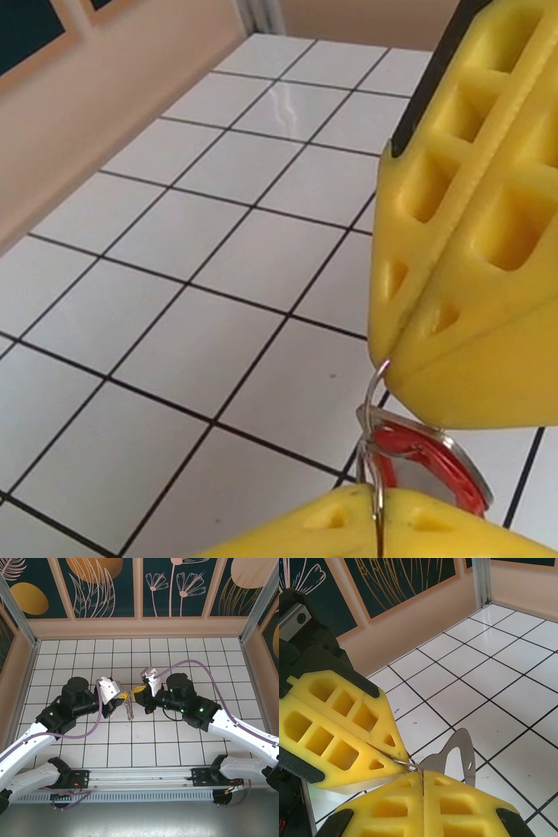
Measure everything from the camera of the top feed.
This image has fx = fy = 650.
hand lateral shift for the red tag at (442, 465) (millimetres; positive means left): -11
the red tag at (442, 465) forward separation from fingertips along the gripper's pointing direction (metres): 0.01
